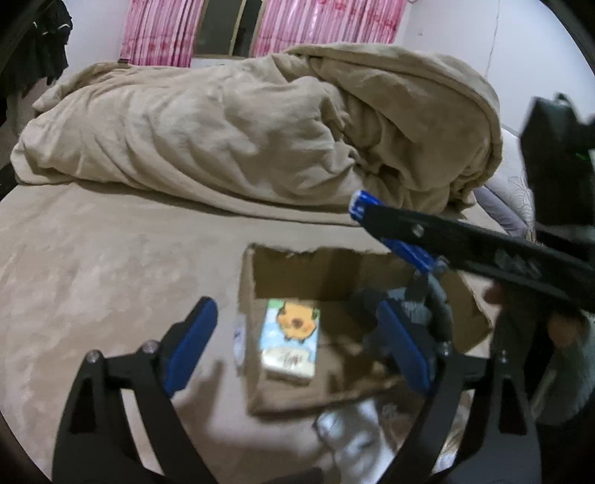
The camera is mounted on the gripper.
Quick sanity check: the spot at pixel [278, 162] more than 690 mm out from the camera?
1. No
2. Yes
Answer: 1
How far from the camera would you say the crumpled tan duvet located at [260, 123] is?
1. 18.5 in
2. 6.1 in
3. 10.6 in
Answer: 3
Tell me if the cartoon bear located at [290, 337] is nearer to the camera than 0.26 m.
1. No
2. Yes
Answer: 2
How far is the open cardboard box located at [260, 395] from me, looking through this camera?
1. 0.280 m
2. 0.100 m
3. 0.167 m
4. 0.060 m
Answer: 2
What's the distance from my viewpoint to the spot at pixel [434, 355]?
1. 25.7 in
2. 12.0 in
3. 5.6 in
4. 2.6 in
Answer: 4
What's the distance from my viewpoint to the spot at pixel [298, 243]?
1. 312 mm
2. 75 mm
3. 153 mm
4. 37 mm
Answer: 1
